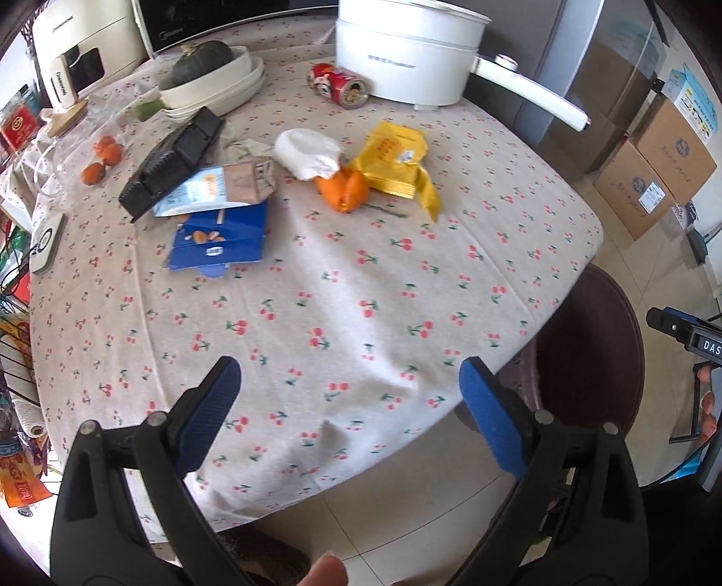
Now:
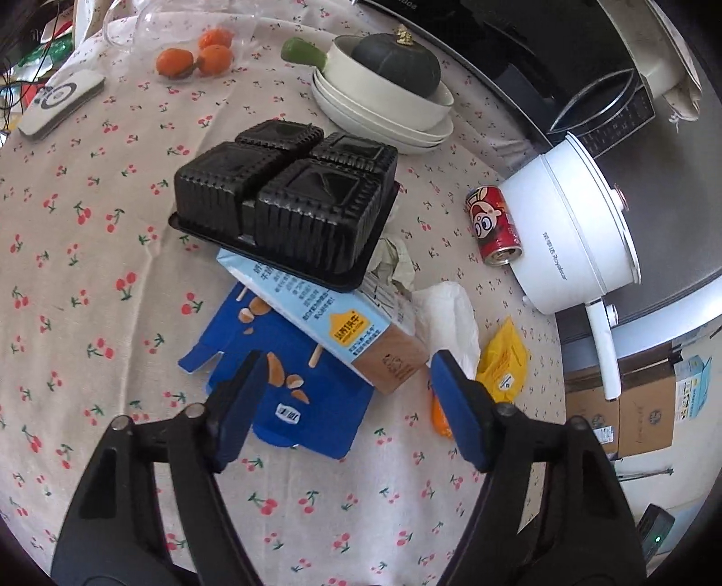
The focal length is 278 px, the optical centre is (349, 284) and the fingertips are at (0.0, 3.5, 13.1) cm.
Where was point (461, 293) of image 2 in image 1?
[296, 130]
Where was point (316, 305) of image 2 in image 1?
[193, 190]
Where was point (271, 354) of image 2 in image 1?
[196, 231]
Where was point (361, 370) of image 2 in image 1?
[235, 200]
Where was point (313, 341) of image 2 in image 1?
[216, 212]
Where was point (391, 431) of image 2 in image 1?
[301, 231]
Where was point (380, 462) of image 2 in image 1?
[308, 256]
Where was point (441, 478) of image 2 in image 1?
[374, 244]
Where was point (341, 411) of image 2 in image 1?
[249, 235]
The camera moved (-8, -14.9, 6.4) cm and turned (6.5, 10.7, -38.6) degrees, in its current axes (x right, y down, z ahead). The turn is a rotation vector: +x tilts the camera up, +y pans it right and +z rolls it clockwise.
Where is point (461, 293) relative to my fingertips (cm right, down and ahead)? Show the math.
Match in image 1: (296, 130)
Lens distortion: too large to triangulate
Depth ~ 19.2 cm
Right of the camera ~ 8.2 cm
Down from the camera ~ 0.7 cm
Offset = (right, down, depth) - fingertips = (8.2, 0.7, 19.2) - (0.0, 3.5, 13.1) = (8.2, -2.8, 6.1) cm
Would the fingertips close on that exact spot? no
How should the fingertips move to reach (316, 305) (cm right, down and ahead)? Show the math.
Match in image 1: (193, 190)
Lens distortion: too large to triangulate
Depth ~ 13.0 cm
Right of the camera = (x - centre x) * depth / focal length = (316 - 349) * 13.0 / 278 = -1.5 cm
Down from the camera = (y - centre y) * depth / focal length = (305 - 284) * 13.0 / 278 = 1.0 cm
Offset = (right, down, depth) - fingertips = (-1.5, 1.0, 13.0) - (0.0, 3.5, 13.1) = (-1.5, -2.5, -0.1) cm
Would the fingertips close on that exact spot? no
